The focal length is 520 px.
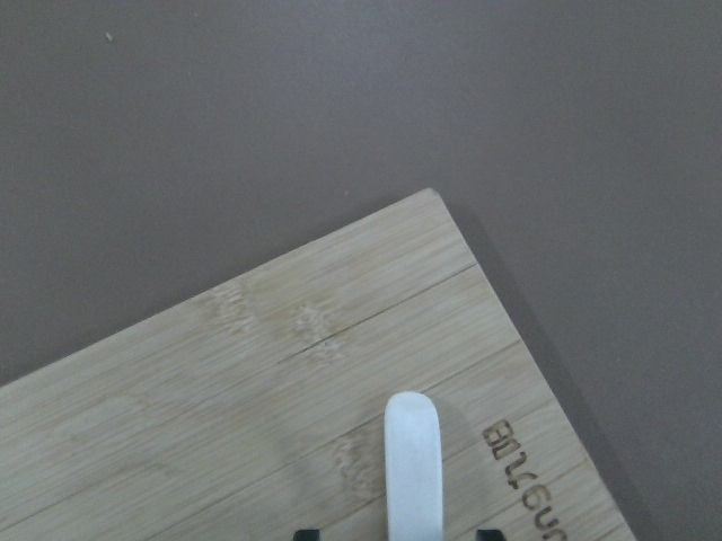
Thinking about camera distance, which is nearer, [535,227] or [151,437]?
[151,437]

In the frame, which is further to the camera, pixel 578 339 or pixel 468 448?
pixel 578 339

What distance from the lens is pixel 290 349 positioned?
17.5 cm

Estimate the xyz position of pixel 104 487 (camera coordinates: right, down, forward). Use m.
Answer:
(-0.079, 0.065, 0.160)

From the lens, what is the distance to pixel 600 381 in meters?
0.197

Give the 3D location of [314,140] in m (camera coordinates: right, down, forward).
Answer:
(-0.019, -0.053, 0.210)

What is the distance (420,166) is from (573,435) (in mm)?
115

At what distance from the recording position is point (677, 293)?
20.8cm

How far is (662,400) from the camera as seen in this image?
0.649 ft

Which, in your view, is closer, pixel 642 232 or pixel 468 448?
pixel 468 448

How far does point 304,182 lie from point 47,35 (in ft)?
0.398

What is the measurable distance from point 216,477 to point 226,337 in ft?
0.143

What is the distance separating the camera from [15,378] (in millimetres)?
182

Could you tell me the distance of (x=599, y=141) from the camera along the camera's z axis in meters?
0.220

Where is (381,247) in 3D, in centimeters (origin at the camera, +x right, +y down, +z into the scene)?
(0.7, -0.9, 18.8)

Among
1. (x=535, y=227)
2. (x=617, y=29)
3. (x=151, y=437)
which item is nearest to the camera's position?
(x=151, y=437)

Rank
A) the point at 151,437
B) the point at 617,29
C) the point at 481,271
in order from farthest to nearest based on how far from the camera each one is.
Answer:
the point at 617,29, the point at 481,271, the point at 151,437

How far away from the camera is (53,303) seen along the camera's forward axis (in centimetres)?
18.9

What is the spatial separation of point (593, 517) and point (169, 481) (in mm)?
137

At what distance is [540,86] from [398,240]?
3.89 inches

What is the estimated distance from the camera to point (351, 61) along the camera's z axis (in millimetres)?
219

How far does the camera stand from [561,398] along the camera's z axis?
0.194m

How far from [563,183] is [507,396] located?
3.63 inches
